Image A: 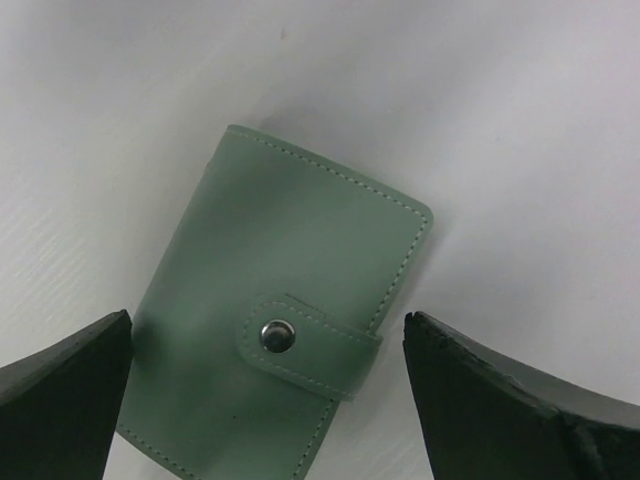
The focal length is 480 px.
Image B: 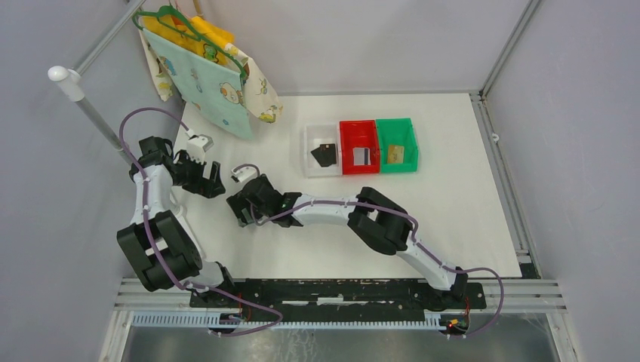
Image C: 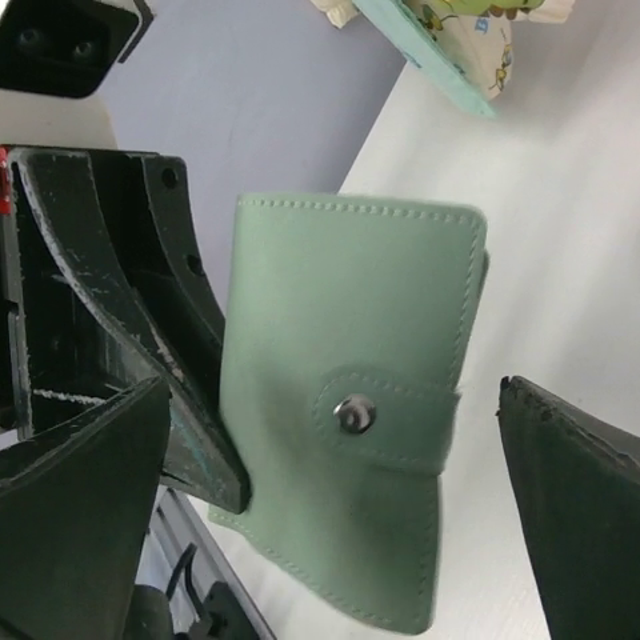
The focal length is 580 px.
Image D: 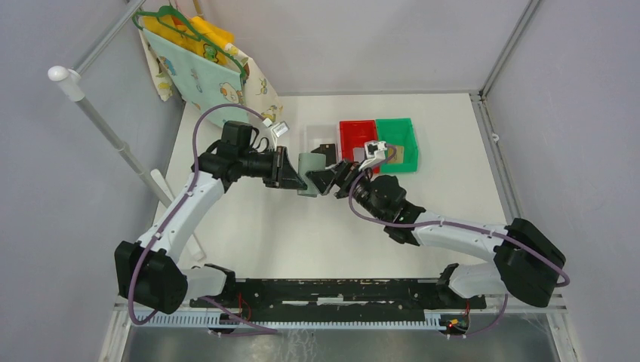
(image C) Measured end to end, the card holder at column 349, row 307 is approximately 0.105m.
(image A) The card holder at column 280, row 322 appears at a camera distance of 0.132m.
